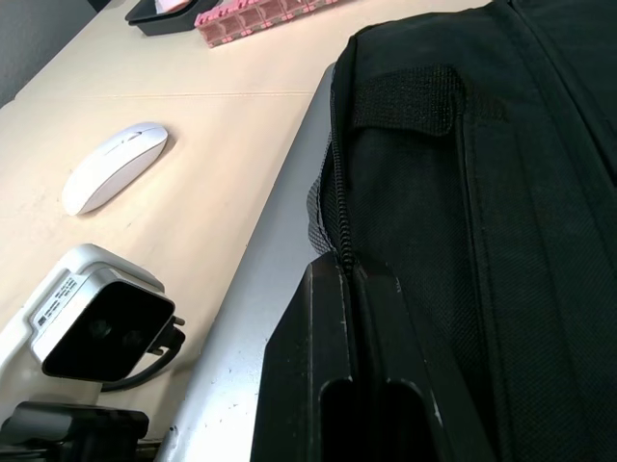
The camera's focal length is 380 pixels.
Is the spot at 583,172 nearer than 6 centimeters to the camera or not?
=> No.
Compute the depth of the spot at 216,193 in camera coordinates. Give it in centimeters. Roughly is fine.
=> 27 centimeters or so.
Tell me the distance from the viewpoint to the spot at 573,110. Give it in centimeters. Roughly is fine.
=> I'd say 13 centimeters.
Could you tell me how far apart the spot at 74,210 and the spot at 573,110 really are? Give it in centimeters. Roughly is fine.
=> Close to 35 centimeters.
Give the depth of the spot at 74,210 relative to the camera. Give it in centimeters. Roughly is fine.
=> It's 32 centimeters away.
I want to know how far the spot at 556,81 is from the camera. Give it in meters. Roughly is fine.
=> It's roughly 0.15 meters from the lens.
